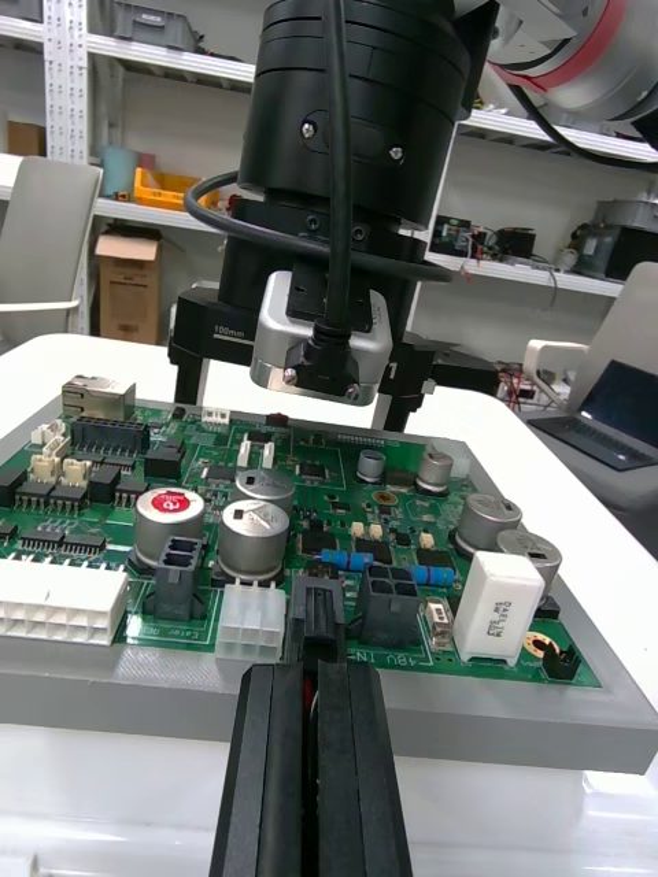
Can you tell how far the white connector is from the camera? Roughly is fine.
approx. 12 cm

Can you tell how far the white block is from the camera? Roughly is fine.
approx. 12 cm

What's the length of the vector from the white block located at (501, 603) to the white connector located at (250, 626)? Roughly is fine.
approx. 6 cm

